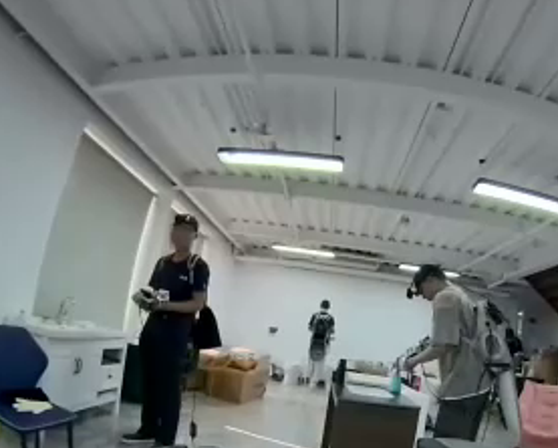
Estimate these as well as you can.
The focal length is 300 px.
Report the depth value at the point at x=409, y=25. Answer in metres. ~1.6 m
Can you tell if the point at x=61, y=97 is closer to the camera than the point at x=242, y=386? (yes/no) yes
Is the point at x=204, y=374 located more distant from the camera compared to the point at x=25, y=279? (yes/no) yes
